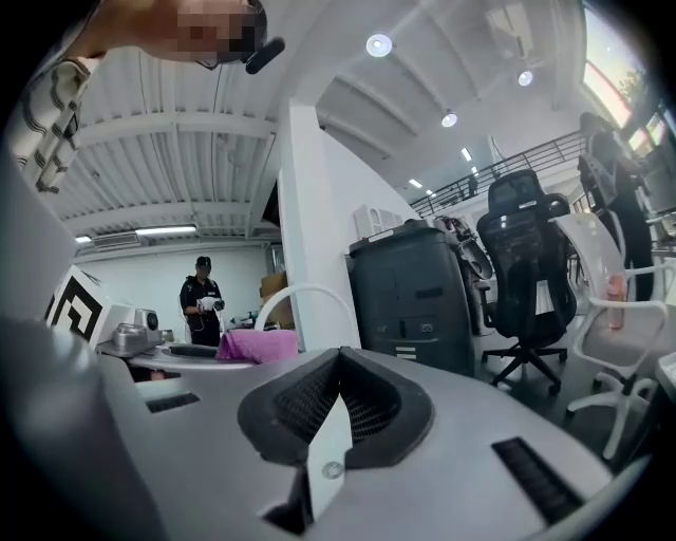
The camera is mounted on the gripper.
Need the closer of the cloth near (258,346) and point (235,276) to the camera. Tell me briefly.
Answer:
The cloth near (258,346) is nearer the lens.
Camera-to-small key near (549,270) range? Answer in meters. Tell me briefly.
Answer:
I don't see a small key.
